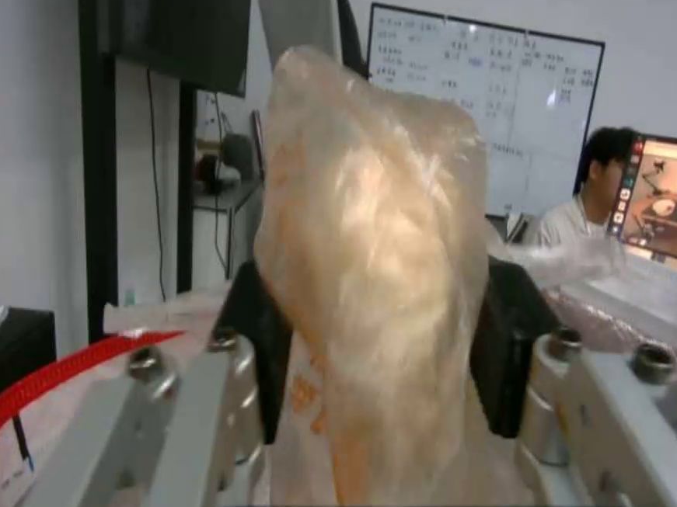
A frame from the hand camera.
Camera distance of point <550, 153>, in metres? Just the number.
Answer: 2.64
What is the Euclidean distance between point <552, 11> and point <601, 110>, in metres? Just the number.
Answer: 0.64
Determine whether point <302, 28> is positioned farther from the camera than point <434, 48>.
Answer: no
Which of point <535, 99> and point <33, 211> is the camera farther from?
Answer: point <535, 99>
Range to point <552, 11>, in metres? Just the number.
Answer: 2.47
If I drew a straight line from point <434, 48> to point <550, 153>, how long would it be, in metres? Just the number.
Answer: 1.02
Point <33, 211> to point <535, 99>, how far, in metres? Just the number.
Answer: 2.77
